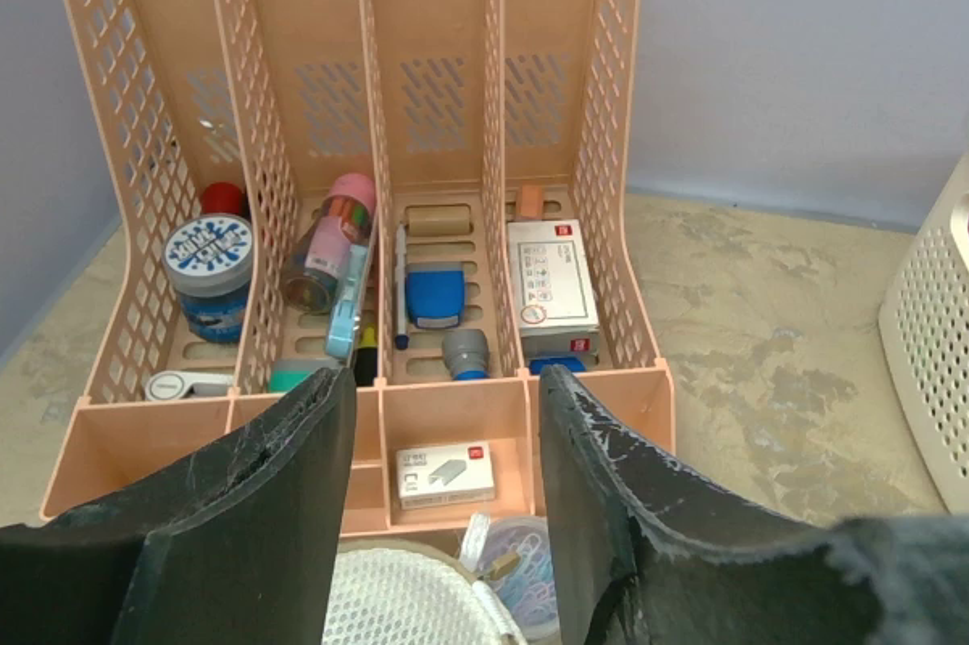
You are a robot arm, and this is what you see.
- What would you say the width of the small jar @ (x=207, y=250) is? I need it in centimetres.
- 5.1 cm
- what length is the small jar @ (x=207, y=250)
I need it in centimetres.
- 8.7 cm
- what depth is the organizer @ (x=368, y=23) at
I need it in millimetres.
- 430 mm
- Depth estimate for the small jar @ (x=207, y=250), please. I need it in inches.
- 18.5 in
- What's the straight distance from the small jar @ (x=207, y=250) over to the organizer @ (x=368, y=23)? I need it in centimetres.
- 18.6 cm
